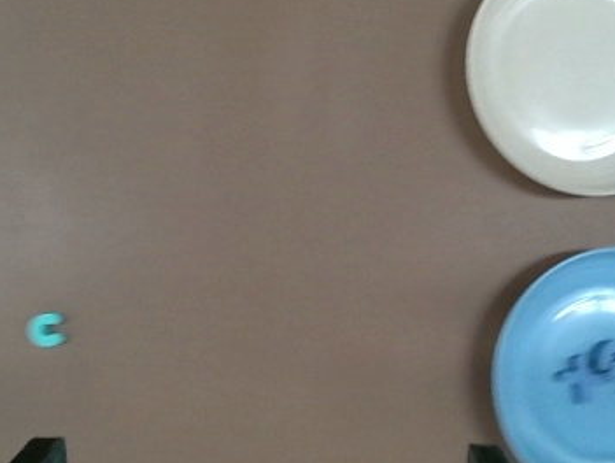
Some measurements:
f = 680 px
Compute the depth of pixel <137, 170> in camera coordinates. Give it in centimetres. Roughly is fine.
52 centimetres
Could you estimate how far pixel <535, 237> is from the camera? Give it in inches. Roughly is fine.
21 inches
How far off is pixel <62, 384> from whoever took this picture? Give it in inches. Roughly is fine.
20 inches
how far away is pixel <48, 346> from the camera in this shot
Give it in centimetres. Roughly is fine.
51 centimetres
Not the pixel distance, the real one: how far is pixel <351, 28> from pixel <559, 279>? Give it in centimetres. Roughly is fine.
25 centimetres
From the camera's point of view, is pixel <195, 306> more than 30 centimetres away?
yes
